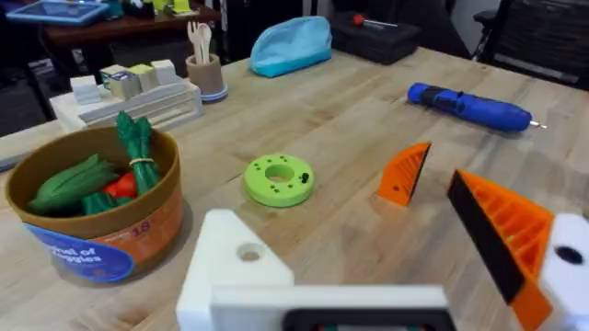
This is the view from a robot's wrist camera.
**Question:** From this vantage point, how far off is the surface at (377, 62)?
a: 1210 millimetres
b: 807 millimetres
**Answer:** b

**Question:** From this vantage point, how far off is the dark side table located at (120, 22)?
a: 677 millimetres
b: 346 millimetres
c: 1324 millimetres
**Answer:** c

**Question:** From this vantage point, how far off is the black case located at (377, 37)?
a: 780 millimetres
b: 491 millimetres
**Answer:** a

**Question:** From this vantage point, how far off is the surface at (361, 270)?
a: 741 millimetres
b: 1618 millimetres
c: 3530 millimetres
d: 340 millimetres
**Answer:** d

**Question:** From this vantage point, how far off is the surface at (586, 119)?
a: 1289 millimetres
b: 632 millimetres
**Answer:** b

